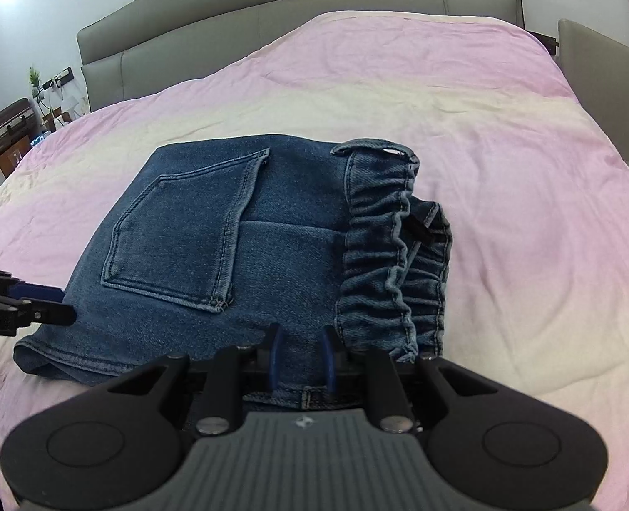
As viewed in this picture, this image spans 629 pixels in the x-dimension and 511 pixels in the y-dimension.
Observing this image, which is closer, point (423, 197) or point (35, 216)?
point (423, 197)

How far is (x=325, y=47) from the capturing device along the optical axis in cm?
67.2

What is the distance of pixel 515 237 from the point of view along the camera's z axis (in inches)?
9.13

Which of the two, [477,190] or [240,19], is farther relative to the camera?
[240,19]

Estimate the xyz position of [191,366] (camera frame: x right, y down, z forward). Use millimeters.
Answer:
(-37, 33, 86)

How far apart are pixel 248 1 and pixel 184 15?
277mm

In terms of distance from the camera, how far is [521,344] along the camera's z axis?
17.1 centimetres

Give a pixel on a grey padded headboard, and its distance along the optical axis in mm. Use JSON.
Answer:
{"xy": [268, 28], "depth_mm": 890}

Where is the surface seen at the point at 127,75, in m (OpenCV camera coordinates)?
(-0.804, -0.796, 1.031)

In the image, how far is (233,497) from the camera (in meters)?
0.038

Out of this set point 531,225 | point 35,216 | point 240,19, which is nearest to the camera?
point 531,225

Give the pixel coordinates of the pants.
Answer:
(226,240)

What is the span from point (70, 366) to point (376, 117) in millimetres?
467

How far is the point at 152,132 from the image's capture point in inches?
22.66

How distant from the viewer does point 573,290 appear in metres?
0.187

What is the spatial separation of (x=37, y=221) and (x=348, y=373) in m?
0.624

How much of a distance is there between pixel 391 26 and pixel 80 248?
868 mm

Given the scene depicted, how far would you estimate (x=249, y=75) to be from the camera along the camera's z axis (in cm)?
72.9

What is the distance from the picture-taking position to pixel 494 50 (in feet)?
1.804
